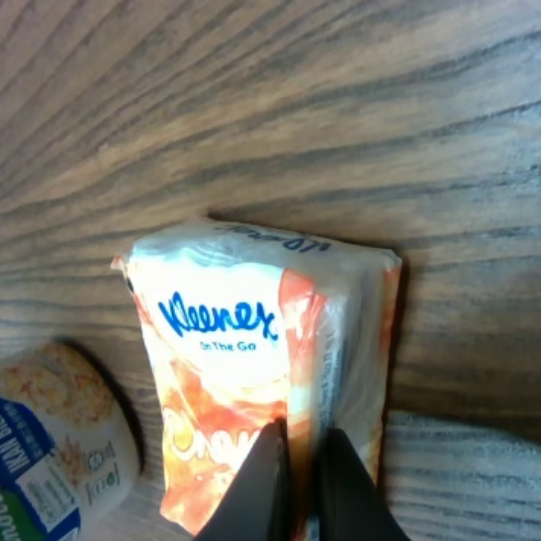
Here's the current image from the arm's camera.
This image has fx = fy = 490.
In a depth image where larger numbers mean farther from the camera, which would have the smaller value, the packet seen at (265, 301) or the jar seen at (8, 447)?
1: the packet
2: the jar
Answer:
1
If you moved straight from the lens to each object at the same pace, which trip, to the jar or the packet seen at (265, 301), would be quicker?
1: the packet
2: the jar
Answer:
1
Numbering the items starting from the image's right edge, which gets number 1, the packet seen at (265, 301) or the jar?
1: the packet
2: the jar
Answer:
1
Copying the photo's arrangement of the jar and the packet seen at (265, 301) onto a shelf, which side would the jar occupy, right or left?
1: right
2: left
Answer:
2
